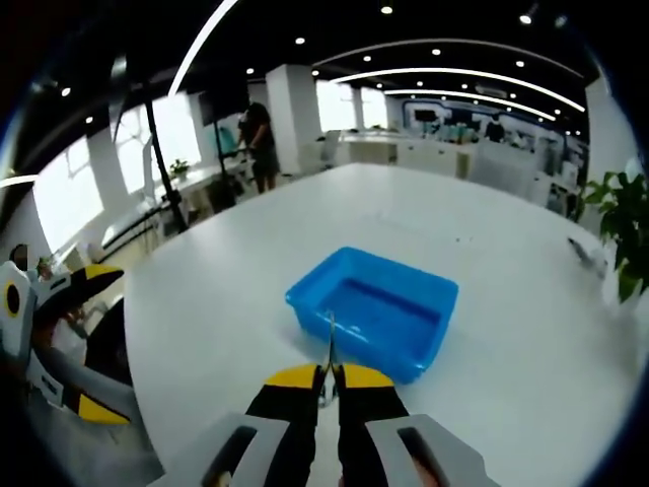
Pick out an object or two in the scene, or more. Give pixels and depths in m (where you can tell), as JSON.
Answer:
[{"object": "tweezers", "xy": [331, 357]}, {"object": "container", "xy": [372, 309], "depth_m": 0.272}]

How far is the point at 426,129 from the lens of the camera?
351.5 cm

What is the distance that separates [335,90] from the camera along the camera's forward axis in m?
3.58

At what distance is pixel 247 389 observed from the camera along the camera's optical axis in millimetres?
194

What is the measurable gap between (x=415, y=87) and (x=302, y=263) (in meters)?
5.87

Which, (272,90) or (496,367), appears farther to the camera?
(272,90)

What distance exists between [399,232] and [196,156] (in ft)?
12.60

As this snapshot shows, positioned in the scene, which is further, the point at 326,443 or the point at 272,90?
the point at 272,90

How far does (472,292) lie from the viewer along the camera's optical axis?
26.8cm

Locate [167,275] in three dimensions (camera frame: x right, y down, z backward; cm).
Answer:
(-36.6, 3.8, -39.3)

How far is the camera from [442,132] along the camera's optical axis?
3.41 m

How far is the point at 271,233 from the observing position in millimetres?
485

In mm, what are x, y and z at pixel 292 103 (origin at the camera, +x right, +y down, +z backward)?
(-565, -2514, -2787)

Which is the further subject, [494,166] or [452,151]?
[452,151]

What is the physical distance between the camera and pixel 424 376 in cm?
18.6

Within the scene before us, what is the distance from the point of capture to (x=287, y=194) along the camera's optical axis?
72.7cm

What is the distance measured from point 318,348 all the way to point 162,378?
225 mm

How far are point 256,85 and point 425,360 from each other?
4659 mm
